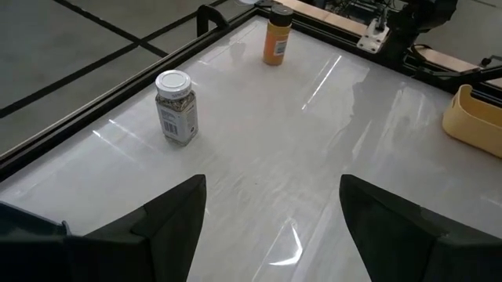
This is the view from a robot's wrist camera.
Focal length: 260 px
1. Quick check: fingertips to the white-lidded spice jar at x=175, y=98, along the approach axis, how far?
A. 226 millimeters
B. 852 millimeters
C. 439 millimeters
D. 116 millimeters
A
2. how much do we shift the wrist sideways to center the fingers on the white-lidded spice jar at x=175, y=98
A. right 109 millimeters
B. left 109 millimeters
B
